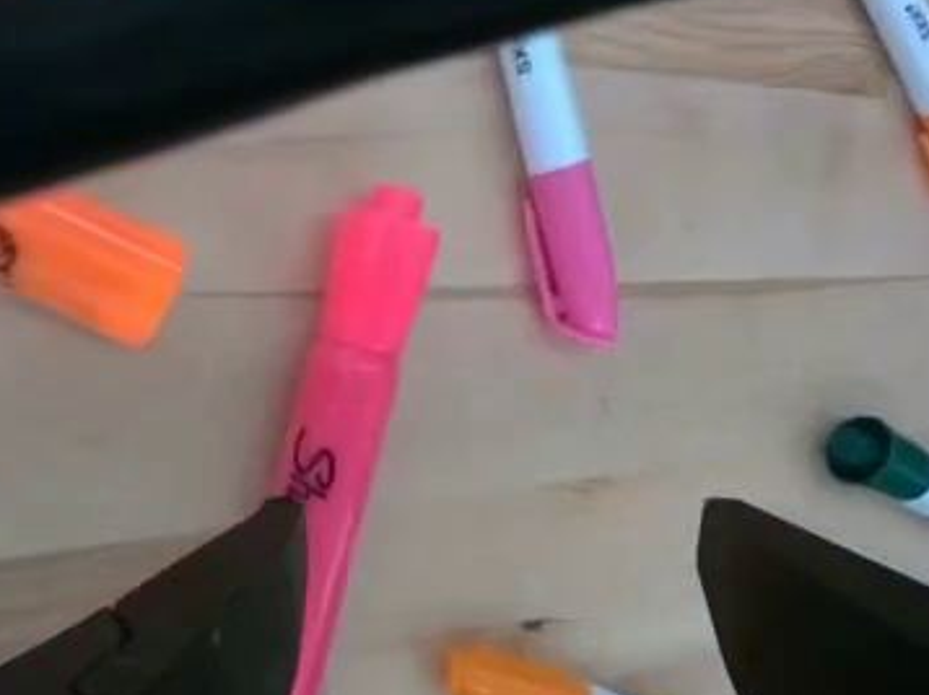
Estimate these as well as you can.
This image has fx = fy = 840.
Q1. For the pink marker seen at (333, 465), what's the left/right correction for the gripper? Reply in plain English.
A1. Taken left-right from the claw, the pink marker seen at (333, 465) is located 2.8cm left.

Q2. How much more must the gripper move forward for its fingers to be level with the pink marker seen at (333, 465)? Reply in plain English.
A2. The approach-axis offset between the TCP and the pink marker seen at (333, 465) is 3.9cm.

